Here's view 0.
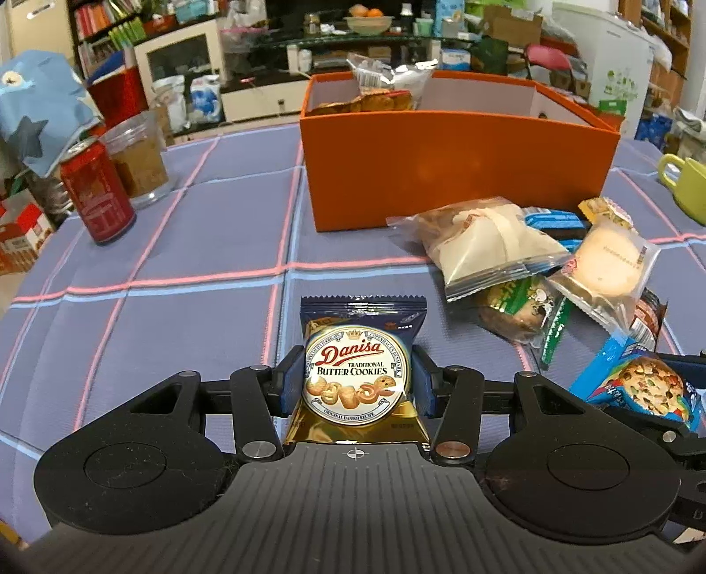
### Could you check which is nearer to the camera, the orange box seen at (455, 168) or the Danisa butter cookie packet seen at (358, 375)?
Danisa butter cookie packet

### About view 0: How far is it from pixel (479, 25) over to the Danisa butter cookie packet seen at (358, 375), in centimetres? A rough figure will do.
197

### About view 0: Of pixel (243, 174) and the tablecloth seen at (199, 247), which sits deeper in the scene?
pixel (243, 174)

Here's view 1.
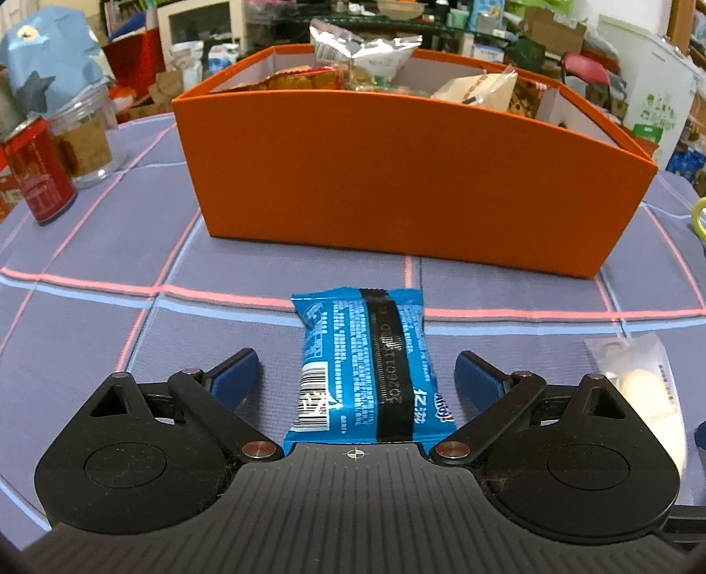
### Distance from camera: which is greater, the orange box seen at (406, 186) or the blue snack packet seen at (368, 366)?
orange box

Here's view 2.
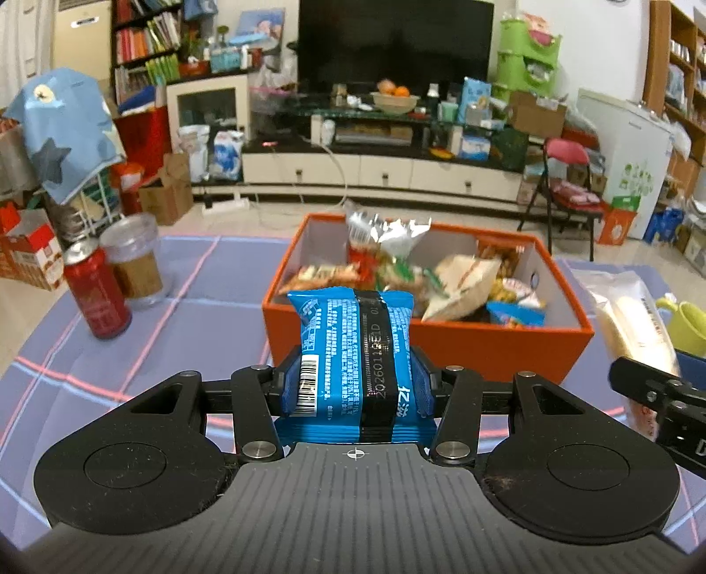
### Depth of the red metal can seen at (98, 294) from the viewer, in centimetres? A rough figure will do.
29

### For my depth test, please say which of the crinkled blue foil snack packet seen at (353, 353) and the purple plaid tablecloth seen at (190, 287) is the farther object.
purple plaid tablecloth

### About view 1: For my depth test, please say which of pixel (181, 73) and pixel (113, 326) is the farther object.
pixel (181, 73)

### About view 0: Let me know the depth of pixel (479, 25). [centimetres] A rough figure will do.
133

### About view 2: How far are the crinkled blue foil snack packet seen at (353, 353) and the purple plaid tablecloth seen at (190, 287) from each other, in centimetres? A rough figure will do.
37

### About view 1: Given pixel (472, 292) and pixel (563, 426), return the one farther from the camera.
pixel (472, 292)

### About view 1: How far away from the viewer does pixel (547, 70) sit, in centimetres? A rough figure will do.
112

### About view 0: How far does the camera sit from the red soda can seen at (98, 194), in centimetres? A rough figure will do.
26

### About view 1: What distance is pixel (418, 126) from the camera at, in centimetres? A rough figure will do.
14

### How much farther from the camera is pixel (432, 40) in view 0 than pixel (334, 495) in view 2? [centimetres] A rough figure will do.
119

